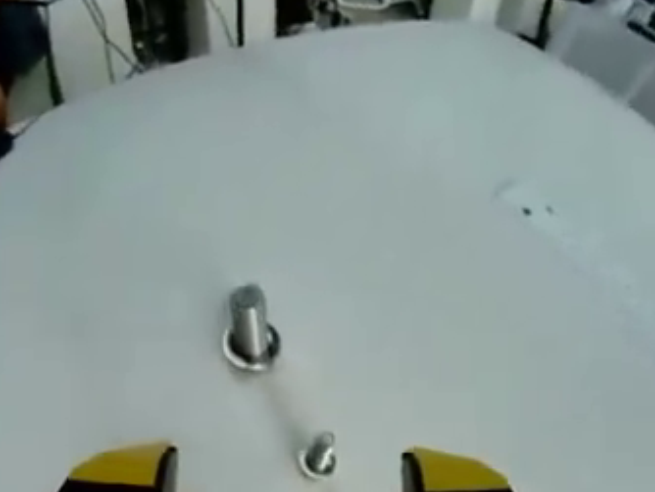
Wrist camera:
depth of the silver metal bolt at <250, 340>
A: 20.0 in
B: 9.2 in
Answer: B
